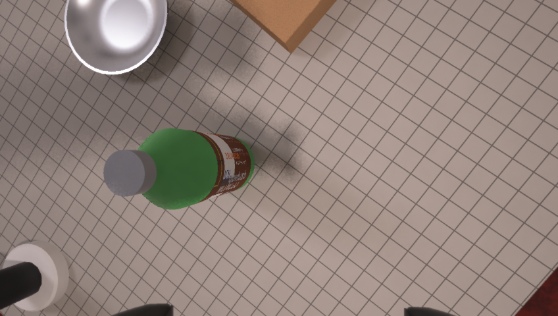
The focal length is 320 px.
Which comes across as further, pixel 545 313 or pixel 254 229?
pixel 545 313

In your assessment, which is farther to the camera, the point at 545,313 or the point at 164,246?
the point at 545,313

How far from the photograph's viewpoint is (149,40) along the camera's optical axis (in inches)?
15.78

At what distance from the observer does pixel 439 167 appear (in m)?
0.340

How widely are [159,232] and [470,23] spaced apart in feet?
1.389

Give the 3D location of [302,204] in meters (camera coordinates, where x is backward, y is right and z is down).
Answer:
(-0.370, 0.027, 0.053)

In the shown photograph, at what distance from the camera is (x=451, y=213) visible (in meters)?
0.338

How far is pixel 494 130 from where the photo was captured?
329 mm

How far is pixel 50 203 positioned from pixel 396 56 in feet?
1.569

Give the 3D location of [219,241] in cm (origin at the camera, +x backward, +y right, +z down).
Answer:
(-39.2, -7.2, 10.1)

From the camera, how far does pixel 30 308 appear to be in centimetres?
42.7

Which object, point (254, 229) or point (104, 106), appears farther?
point (104, 106)

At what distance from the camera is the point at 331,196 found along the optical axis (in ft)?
1.193

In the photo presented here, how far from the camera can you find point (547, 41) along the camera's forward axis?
318 millimetres

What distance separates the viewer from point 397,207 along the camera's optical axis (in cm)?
34.9

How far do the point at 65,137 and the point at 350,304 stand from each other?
0.419 metres

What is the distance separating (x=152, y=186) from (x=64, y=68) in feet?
1.055
